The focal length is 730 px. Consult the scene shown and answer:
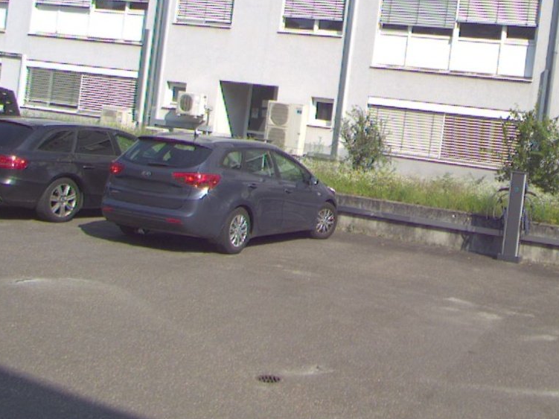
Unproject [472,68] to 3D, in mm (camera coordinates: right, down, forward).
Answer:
(4901, -3476, 18097)

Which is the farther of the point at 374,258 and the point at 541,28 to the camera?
the point at 541,28

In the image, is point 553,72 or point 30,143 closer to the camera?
point 30,143

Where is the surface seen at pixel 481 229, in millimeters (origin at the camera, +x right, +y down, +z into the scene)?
(3538, 351, 12521)

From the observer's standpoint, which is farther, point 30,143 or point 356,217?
point 356,217

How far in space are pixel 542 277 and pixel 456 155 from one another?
7972mm

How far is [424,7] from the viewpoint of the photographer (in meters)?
18.6

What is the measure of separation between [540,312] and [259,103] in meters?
16.4

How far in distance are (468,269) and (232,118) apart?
12.7 m

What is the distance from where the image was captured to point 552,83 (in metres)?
16.9

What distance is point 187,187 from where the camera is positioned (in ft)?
31.0

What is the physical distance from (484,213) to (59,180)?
23.1 ft

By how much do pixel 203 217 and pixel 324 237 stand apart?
3278 mm

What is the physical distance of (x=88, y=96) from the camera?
23579 millimetres

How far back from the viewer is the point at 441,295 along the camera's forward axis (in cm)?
854

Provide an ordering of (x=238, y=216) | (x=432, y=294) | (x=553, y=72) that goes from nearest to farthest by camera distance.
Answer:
1. (x=432, y=294)
2. (x=238, y=216)
3. (x=553, y=72)

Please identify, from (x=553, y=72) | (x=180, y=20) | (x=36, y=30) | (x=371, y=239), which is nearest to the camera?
(x=371, y=239)

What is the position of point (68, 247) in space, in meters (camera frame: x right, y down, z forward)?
(-2.44, 0.42, 9.39)

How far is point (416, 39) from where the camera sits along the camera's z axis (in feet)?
61.6

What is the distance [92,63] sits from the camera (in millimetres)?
23416

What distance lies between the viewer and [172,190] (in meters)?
9.55

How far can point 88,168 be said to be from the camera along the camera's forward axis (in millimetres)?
11695

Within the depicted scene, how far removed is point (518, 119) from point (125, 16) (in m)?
12.9
